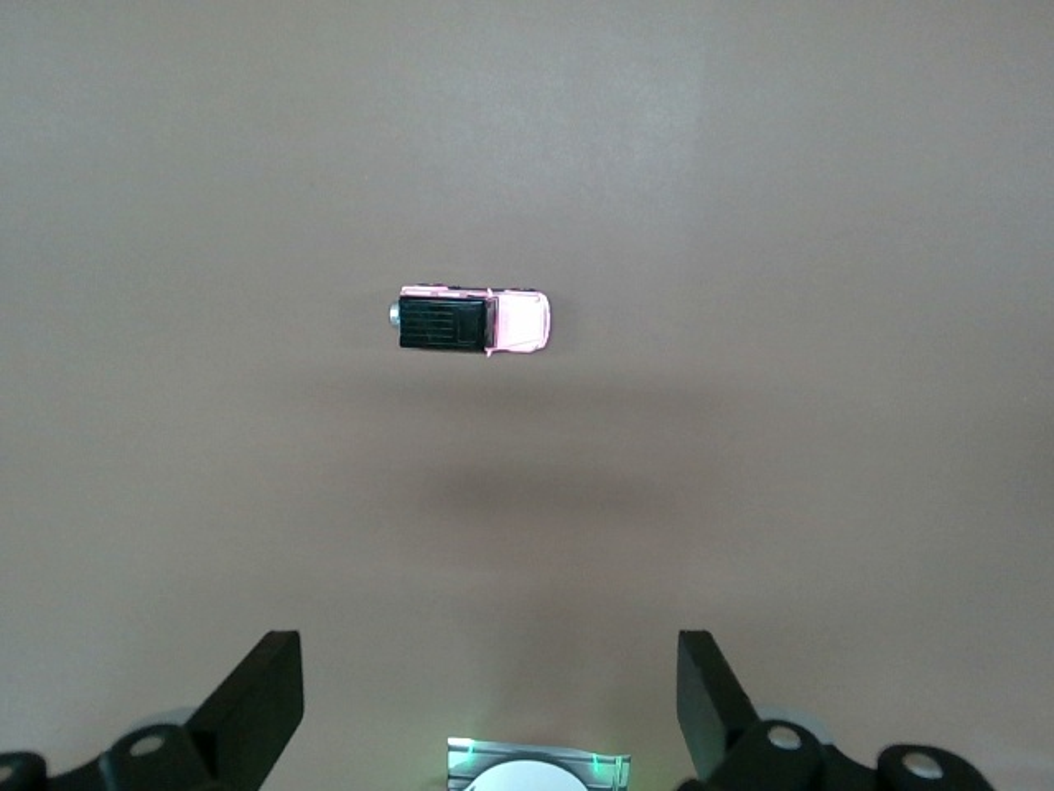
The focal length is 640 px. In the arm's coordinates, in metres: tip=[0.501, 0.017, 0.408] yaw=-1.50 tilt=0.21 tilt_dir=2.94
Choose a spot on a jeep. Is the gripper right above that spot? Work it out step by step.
Jeep: at (473, 322)
Spot straight below the gripper: (545, 343)
Error right in the picture ≈ -0.057 m
Error up in the picture ≈ 0.023 m
Picture right, in the arm's axes = (cos(yaw), sin(yaw)) = (cos(-1.50), sin(-1.50)) = (0.071, -0.997)
Picture up, in the arm's axes = (-sin(yaw), cos(yaw)) = (0.997, 0.071)
Move = error right · picture right + error up · picture up = -0.057 · (0.071, -0.997) + 0.023 · (0.997, 0.071) = (0.019, 0.058) m
New position = tip + move = (0.501, 0.017) + (0.019, 0.058) = (0.520, 0.075) m
Length of the move = √(0.019² + 0.058²) = 0.061 m
Lined up (within 0.02 m)? 0.061 ≥ 0.02, so no
